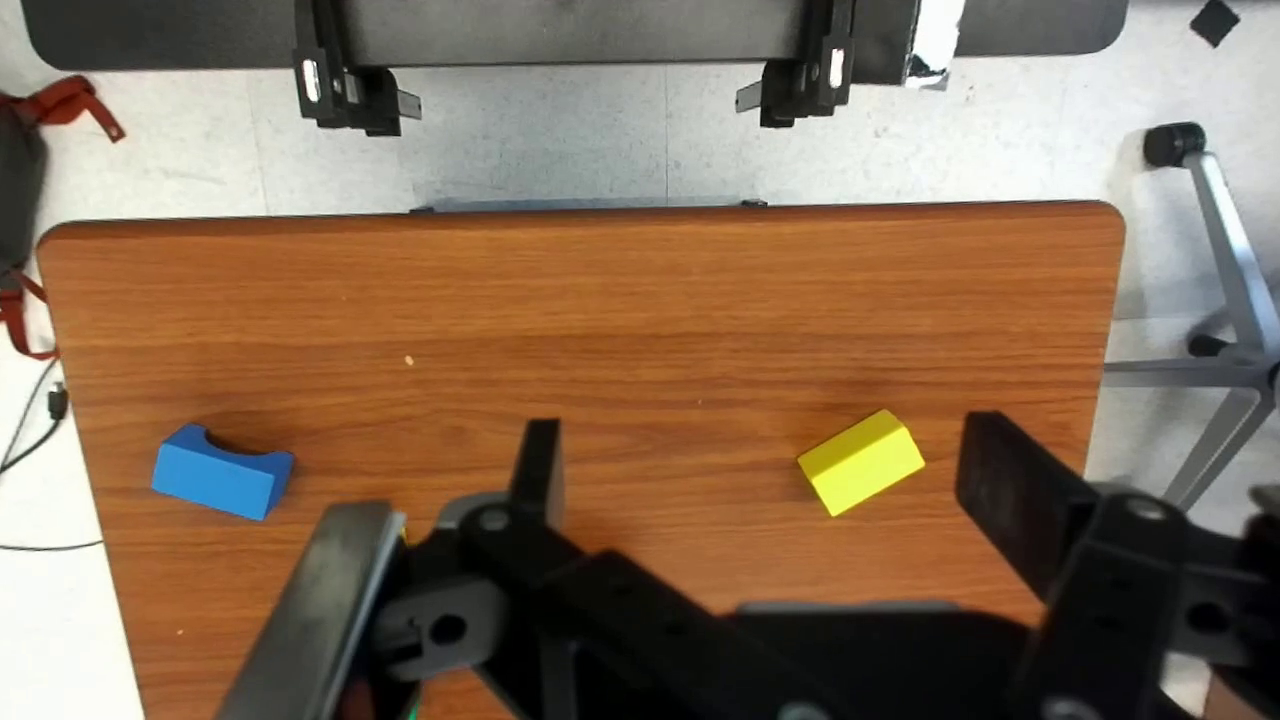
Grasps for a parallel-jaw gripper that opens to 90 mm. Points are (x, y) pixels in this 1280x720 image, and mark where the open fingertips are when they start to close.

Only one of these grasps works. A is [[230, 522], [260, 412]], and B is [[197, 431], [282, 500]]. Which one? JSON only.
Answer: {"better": "A", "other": "finger_hits_object"}

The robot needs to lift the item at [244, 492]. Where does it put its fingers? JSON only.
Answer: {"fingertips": [[215, 517], [245, 408]]}

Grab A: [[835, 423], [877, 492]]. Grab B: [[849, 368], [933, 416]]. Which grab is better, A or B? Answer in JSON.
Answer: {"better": "A", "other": "slips"}

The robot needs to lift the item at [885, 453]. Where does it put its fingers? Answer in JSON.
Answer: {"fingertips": [[801, 505], [915, 412]]}

